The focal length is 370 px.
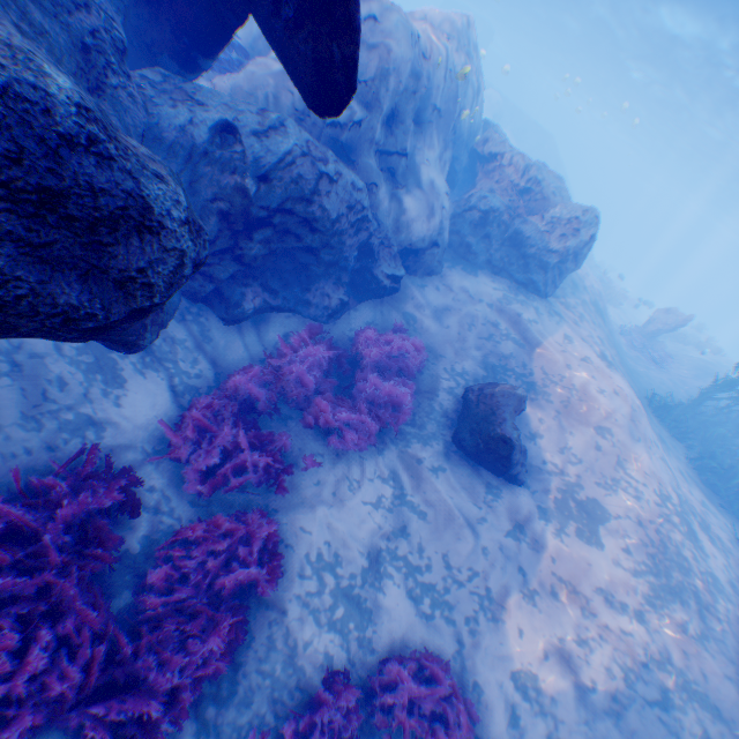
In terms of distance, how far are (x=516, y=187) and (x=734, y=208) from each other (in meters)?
50.4

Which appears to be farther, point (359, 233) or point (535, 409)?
point (535, 409)

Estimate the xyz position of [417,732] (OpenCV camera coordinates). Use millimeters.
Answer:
(647, 4903, 4988)

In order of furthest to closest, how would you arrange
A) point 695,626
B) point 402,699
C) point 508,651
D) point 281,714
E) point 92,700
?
point 695,626
point 508,651
point 402,699
point 281,714
point 92,700

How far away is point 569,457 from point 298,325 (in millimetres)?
6937

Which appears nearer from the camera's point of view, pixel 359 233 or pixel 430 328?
pixel 359 233

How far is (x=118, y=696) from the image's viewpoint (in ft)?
11.4

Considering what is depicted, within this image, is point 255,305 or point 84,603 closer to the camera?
point 84,603

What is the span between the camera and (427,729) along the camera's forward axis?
4.93 m

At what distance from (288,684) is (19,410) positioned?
4.81m

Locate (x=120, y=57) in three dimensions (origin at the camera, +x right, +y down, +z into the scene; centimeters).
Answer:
(-314, -394, 466)

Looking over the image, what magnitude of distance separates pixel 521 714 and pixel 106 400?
774 centimetres

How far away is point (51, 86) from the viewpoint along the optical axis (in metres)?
2.42

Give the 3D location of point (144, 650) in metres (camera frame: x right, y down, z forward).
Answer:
(-2.30, 2.88, 3.78)

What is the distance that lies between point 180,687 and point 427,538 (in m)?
4.12

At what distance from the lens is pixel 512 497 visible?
7602mm

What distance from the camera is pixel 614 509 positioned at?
788 centimetres

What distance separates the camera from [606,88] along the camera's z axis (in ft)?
130

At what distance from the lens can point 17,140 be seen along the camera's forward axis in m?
2.24

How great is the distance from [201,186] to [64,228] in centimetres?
388

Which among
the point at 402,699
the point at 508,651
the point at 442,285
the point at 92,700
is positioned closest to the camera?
the point at 92,700

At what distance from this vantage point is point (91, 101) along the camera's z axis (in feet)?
9.41

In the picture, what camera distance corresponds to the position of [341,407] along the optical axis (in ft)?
23.6
